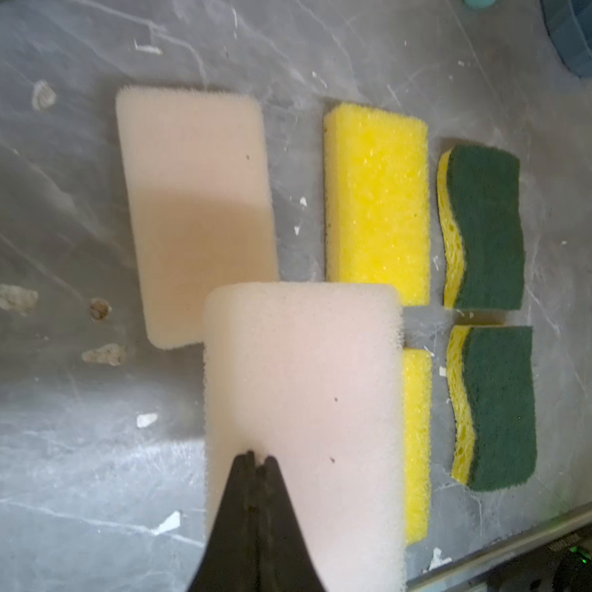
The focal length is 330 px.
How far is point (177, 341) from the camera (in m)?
0.154
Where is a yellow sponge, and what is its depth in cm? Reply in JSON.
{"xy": [376, 142], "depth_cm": 20.4}
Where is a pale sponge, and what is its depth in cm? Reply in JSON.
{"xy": [192, 140], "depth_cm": 15.9}
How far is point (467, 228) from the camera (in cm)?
23.5
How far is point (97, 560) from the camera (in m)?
0.164
